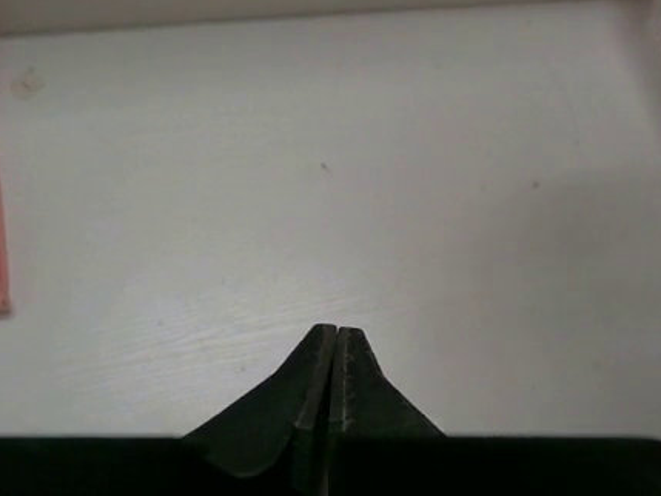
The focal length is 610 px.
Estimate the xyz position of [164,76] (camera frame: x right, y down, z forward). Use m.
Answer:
(-0.150, -0.156, 0.562)

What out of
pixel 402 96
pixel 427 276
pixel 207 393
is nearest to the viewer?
pixel 207 393

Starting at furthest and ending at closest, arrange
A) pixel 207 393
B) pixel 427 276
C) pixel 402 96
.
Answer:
pixel 402 96
pixel 427 276
pixel 207 393

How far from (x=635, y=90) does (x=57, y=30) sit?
0.59 meters

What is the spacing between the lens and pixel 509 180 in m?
0.58

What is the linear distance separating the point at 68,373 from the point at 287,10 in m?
0.40

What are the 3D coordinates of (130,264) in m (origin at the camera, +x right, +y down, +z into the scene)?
(-0.160, 0.013, 0.492)

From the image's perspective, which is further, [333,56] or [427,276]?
[333,56]

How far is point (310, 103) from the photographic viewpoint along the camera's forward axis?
1.886 ft

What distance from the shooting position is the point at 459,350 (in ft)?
1.66

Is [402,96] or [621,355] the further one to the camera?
[402,96]

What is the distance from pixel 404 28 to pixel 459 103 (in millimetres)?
101

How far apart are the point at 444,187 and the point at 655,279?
0.22 meters

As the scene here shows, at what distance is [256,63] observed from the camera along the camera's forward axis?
1.911ft

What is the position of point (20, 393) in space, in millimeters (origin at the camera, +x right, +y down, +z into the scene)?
(-225, 106, 443)

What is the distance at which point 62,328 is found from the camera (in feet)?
1.52

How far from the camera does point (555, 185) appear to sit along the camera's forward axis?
58.4cm

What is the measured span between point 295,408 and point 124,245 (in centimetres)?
43.6

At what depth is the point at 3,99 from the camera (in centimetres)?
52.8

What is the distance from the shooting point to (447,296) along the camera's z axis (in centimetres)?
52.2

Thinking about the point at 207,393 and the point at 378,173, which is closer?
the point at 207,393

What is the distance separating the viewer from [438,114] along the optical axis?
594mm

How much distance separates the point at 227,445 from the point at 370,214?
470 millimetres
